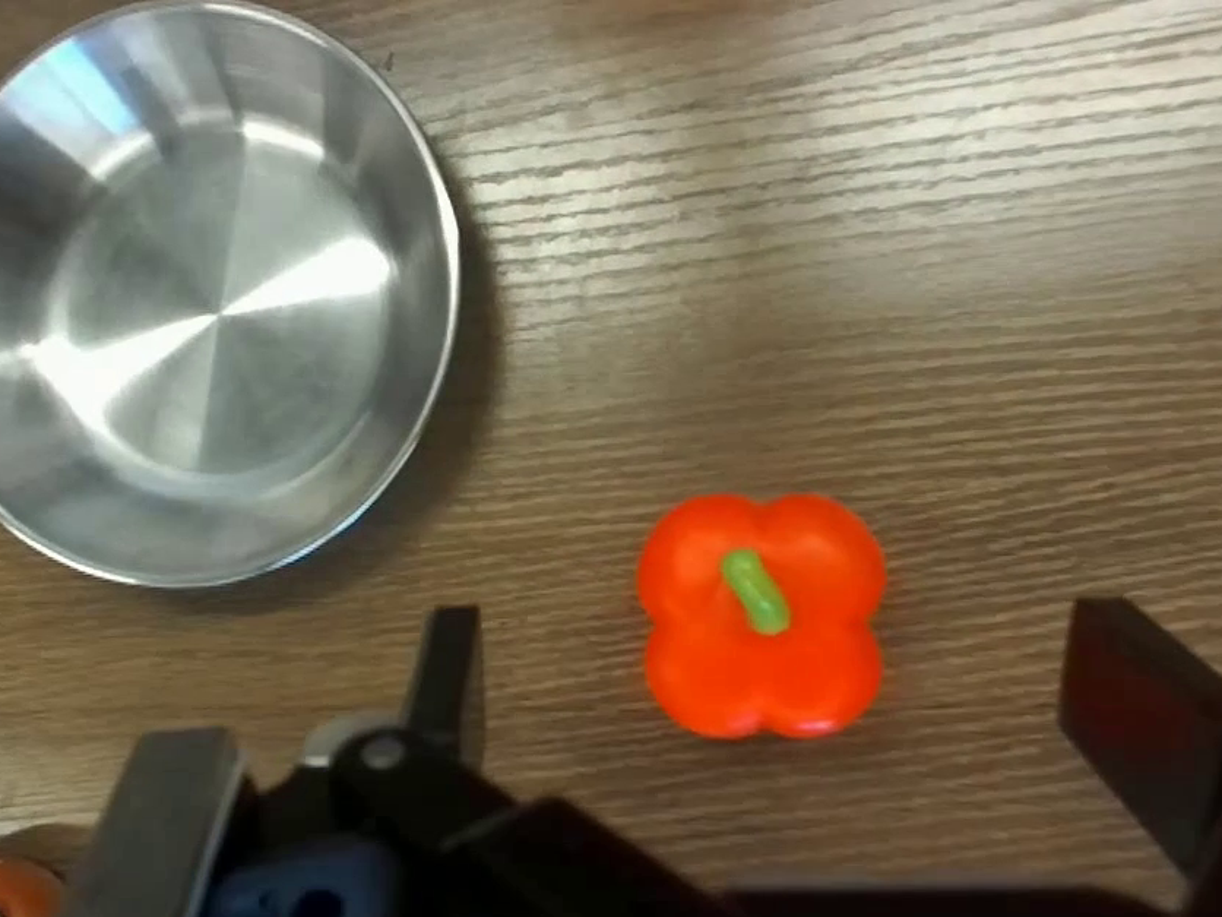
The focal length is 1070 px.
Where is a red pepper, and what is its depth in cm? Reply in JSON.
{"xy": [757, 572], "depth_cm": 19.0}
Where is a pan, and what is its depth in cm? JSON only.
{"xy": [180, 312], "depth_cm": 27.2}
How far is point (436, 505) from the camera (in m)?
0.27
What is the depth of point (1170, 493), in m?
0.24
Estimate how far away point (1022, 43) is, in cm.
24.3
